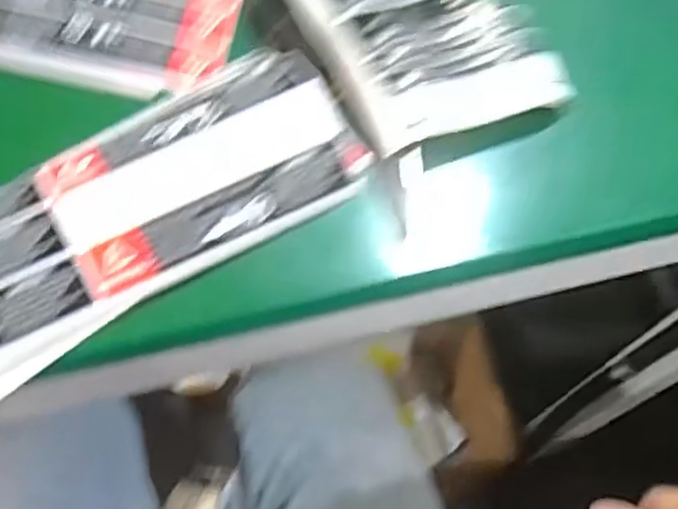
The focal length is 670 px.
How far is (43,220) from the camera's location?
25.8 cm

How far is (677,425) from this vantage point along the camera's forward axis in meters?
1.001

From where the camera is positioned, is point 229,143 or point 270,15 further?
point 270,15

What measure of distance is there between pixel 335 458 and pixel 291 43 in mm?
254

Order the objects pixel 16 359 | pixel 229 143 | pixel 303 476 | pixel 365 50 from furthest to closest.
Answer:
pixel 303 476 > pixel 365 50 > pixel 229 143 > pixel 16 359

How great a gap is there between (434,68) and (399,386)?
80.9 centimetres

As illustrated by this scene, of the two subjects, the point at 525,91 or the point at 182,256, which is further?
the point at 525,91

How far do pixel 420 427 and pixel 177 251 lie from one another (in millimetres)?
836

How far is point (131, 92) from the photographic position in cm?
32.2

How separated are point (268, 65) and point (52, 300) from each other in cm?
14.6

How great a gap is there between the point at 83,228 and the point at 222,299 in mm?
67

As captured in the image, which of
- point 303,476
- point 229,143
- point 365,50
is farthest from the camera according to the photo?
point 303,476

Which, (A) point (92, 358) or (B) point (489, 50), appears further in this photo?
(B) point (489, 50)

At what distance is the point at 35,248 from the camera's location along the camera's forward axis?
251 millimetres

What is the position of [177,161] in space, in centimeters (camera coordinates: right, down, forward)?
(-6.9, -3.9, 27.9)

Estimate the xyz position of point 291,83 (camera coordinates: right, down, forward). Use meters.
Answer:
(-0.023, -0.073, 0.300)

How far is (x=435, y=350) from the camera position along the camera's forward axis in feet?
3.618

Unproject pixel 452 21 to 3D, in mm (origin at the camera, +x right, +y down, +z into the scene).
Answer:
(50, -107, 338)

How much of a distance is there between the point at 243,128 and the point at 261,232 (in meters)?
0.045

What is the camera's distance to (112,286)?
252 mm

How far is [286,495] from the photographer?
439mm

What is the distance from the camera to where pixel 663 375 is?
64.4 centimetres

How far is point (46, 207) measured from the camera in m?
0.261
